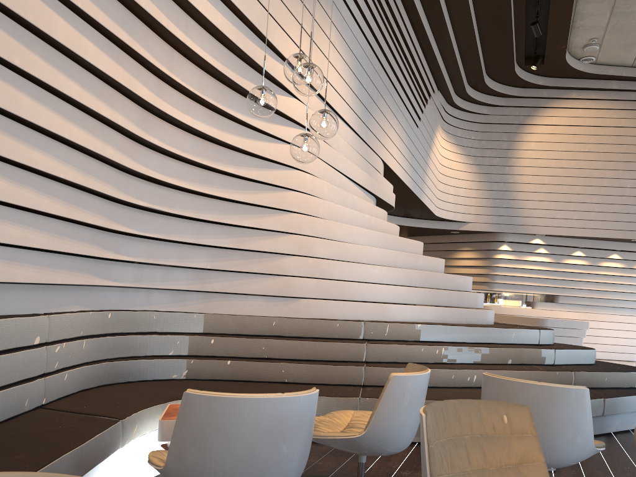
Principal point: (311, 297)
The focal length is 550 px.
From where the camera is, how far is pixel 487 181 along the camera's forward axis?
1190 cm

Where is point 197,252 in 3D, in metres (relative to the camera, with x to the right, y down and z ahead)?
(-0.89, -0.35, 4.27)

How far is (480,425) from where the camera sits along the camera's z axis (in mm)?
2135

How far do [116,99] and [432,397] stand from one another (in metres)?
3.07

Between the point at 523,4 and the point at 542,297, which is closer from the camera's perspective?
the point at 523,4

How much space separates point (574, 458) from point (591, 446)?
0.37ft

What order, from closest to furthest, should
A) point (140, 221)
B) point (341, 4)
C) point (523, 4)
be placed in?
1. point (140, 221)
2. point (341, 4)
3. point (523, 4)

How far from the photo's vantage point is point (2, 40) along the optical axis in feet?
7.13

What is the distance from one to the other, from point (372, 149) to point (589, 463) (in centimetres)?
413

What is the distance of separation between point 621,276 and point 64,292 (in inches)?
499

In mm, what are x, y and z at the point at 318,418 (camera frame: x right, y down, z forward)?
(41, 736, 3325)

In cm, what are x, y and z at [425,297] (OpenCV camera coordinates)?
(117, 0, 562)

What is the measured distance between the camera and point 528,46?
10.4m

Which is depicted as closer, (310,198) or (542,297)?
(310,198)

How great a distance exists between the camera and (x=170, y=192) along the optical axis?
3.83m

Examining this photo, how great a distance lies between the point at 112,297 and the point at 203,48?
179 cm

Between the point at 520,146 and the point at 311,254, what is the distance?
8.82m

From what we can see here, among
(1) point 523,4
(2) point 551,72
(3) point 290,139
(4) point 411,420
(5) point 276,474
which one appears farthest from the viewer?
(2) point 551,72

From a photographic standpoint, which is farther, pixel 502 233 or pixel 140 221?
pixel 502 233

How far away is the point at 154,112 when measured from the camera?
11.0 feet

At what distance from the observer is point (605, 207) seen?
1156 centimetres

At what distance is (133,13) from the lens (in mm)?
2872

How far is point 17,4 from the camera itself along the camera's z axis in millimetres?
2173
